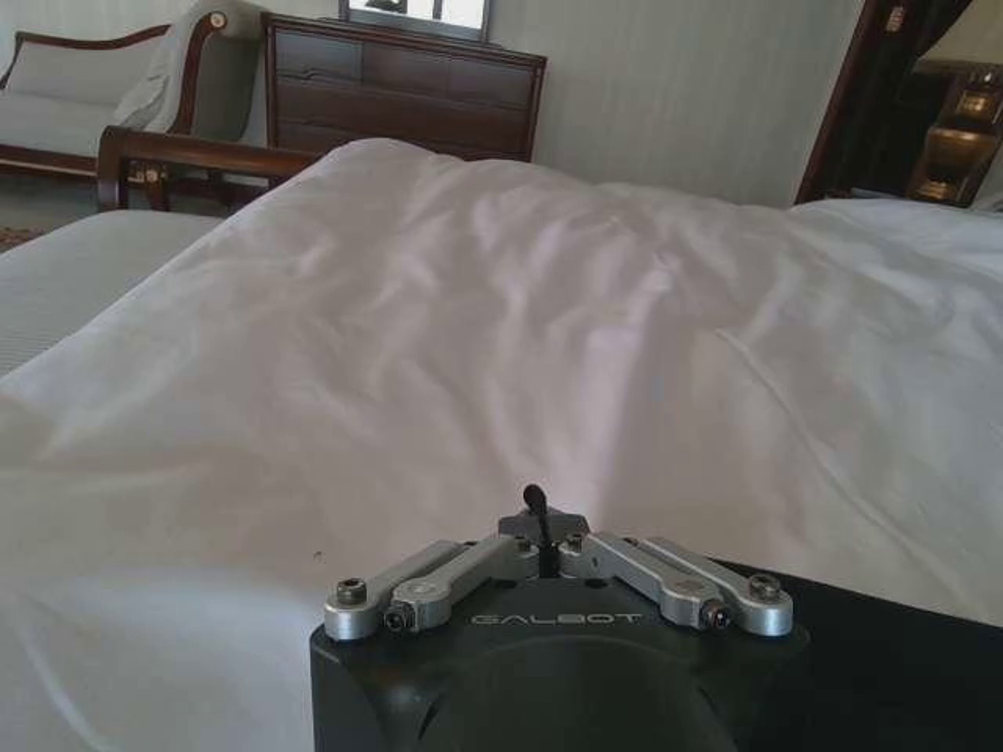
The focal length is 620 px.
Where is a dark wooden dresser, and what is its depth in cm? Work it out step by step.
Pixel: (347, 82)
Edge pixels: (269, 80), (537, 110)
Size in pixels = sqrt((537 - 269)**2 + (110 - 80)**2) = 270 px
Physical size ~ 112.2 cm
Depth = focal length * physical size / size in pixels = 620 * 112.2 / 270 = 257.6 cm
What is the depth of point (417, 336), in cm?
44.6
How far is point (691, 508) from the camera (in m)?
0.320
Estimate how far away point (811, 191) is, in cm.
326.9
